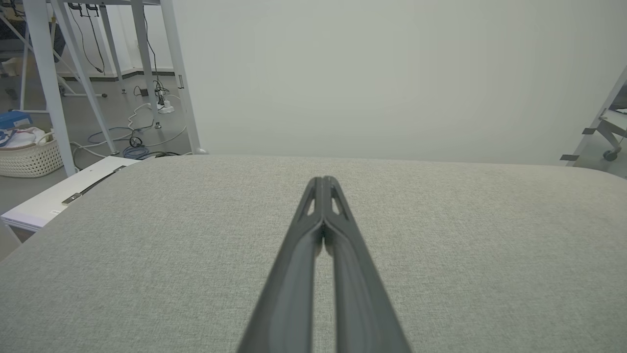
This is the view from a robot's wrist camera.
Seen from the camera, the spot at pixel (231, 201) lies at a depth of 33 centimeters.
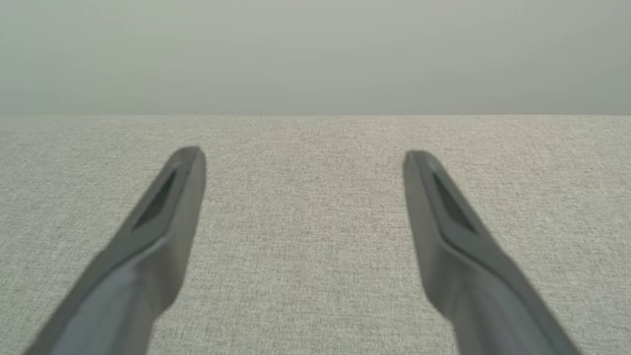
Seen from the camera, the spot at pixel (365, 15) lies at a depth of 62 centimeters.
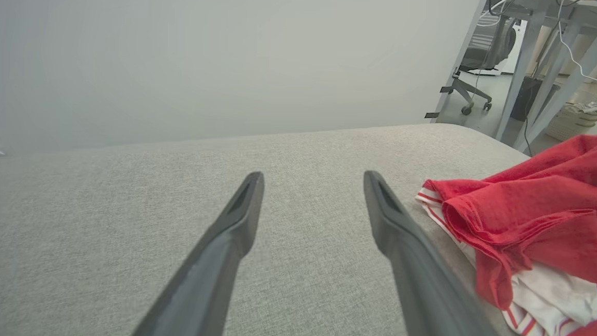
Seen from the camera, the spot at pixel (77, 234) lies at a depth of 22 centimeters.
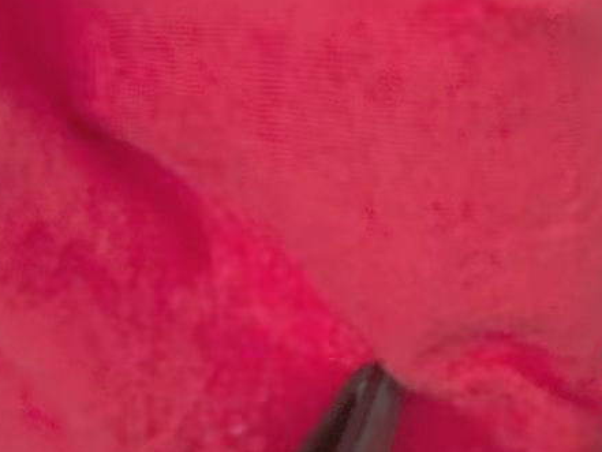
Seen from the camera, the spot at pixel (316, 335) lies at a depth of 11 centimeters.
